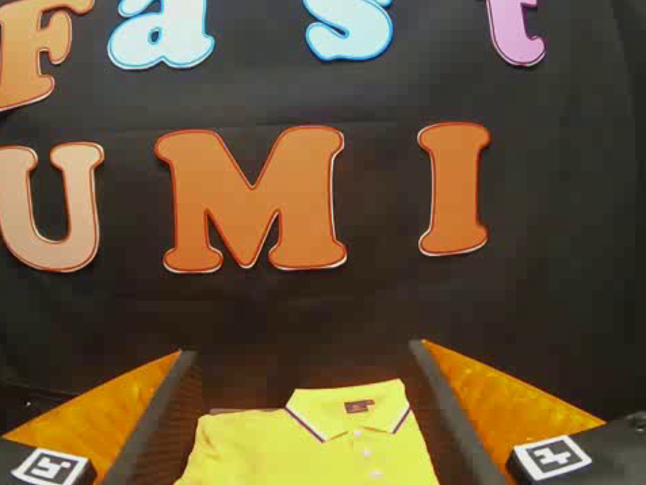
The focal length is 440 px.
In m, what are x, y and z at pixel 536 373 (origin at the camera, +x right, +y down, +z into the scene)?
(0.556, 0.412, 1.026)

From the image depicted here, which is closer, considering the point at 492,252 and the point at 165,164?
the point at 165,164

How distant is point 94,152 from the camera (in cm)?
80.8

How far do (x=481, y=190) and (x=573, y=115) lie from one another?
1.111 ft

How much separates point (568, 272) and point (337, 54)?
2.624 feet

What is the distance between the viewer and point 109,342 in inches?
35.58

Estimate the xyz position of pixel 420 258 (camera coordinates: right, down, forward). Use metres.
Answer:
(0.207, 0.042, 0.931)

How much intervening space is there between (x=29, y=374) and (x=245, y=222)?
0.752 metres

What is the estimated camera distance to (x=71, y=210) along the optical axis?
32.65 inches

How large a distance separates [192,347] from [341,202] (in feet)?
1.579

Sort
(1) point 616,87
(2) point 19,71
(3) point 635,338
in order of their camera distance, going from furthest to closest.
(3) point 635,338 → (1) point 616,87 → (2) point 19,71

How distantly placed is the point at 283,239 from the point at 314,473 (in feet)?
1.784

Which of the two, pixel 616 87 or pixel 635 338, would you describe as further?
pixel 635 338

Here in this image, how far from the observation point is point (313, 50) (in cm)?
83.0

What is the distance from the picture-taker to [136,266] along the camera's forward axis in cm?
86.9

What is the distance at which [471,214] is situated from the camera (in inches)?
36.43

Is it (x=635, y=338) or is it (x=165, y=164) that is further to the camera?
(x=635, y=338)

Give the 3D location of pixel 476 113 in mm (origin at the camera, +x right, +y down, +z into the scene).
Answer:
(338, -311, 886)

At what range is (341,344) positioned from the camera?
37.51 inches

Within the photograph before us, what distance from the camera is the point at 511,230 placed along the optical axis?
943 mm

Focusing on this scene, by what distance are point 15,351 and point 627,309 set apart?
5.321 feet

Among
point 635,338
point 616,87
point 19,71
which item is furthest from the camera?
point 635,338

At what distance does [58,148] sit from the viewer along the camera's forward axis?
0.800m
